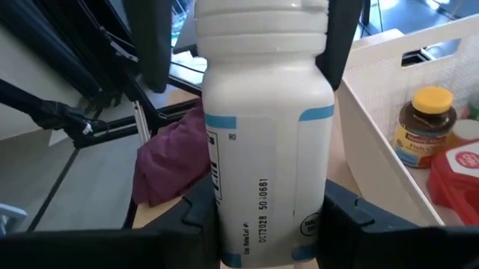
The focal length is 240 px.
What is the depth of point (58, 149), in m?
2.635
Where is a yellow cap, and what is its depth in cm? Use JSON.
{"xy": [432, 98], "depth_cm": 36.7}
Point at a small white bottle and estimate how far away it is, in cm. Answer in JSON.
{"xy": [268, 96], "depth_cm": 6.6}
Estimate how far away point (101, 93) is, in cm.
322.5
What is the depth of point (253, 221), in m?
0.077
